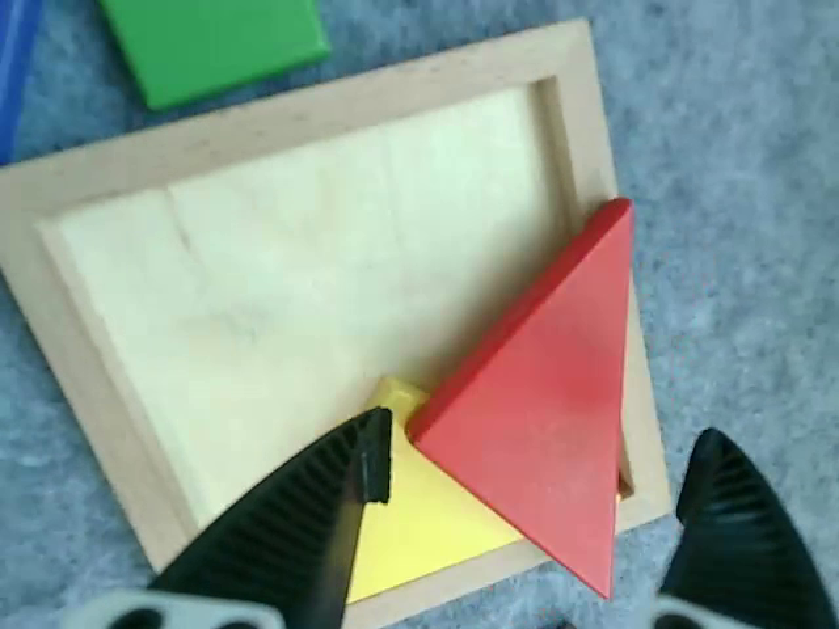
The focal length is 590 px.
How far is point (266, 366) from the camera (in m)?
0.13
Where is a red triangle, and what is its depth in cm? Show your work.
Position in the image: (538, 406)
Edge pixels: (436, 390), (622, 399)
Apparent span = √((622 - 436)² + (399 - 390)²) = 186 px
Real span ≈ 4.1 cm
Depth = focal length × real span / apparent span = 590 × 4.1 / 186 = 13.0 cm
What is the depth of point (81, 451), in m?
0.12
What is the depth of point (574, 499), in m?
0.13
